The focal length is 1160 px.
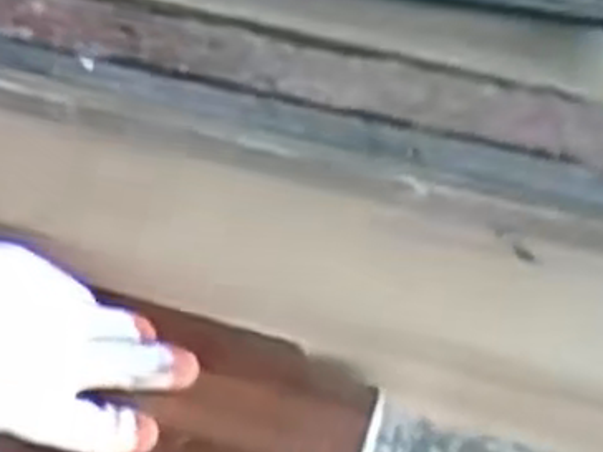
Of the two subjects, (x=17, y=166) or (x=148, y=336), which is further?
(x=17, y=166)

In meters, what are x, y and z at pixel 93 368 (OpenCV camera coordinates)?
(-0.096, 0.066, 0.529)

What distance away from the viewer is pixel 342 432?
1.806ft

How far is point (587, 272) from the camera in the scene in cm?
55.8

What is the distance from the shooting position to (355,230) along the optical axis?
22.49 inches

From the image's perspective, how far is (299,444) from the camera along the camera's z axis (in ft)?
1.804

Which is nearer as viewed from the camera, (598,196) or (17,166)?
(598,196)

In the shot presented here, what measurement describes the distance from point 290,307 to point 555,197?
136 mm

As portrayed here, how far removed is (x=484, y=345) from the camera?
54.8cm

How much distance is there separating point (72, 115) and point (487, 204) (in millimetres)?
222

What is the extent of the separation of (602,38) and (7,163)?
1.050 ft

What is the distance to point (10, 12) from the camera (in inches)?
24.13

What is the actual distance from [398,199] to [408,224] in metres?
0.013

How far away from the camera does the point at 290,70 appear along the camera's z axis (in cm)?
58.5

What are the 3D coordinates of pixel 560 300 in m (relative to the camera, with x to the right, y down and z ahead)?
(0.120, 0.035, 0.554)

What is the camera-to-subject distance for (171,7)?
2.023ft

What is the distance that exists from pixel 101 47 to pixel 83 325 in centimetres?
15.4

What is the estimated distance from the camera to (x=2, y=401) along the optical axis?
1.611ft

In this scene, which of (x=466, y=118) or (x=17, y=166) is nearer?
(x=466, y=118)

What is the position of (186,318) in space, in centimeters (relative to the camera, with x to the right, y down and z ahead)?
(-5.8, 4.7, 58.4)

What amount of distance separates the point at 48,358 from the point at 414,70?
23.5 centimetres
